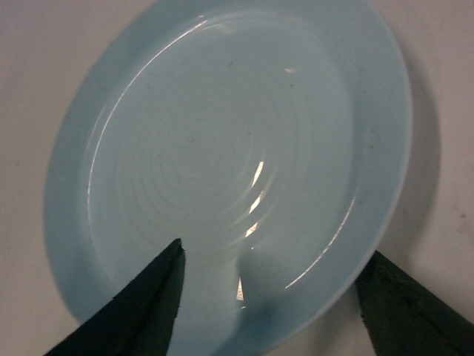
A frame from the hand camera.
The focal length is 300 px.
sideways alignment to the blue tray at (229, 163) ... Left 1.5 centimetres.
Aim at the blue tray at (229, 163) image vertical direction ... Up.
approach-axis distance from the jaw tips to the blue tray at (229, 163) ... 4.5 centimetres.
